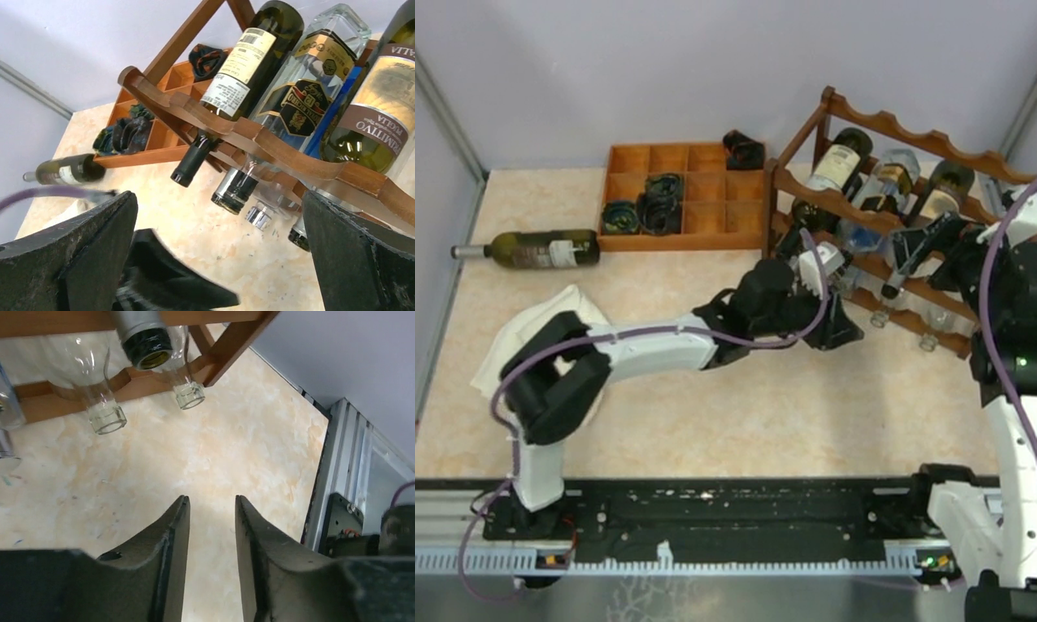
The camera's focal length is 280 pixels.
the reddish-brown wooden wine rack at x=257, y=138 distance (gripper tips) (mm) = 86
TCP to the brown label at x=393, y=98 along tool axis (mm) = 126
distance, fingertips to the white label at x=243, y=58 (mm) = 278
